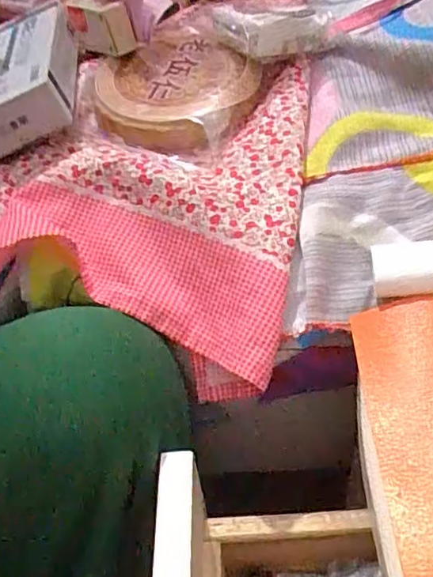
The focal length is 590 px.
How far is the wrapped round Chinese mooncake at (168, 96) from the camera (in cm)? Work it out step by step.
Edges: (94, 89), (260, 89)
True size ≈ 11.2 cm
Size in pixels = 260 - 94 = 166 px
Depth = focal length · true size / size in pixels = 590 · 11.2 / 166 = 39.8 cm
